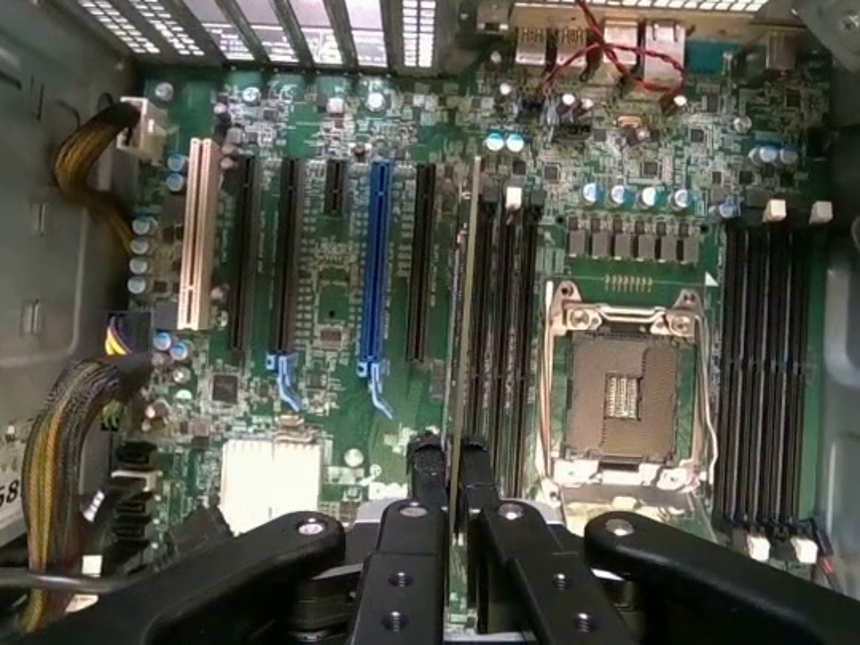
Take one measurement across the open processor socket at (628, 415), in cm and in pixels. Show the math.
True span ≈ 8.1 cm
Endpoints: (627, 485), (631, 307)
Apparent span = √((631 − 627)² + (485 − 307)²) = 178 px
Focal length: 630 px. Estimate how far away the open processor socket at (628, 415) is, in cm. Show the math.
Distance from the camera = focal length × true span / apparent span = 630 × 8.1 / 178 = 28.7 cm
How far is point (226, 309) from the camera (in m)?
0.292
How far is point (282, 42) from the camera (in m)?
0.266
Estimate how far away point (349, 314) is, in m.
0.291
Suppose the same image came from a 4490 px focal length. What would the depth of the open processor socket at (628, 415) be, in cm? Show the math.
Distance from the camera = focal length × true span / apparent span = 4490 × 8.1 / 178 = 204.3 cm
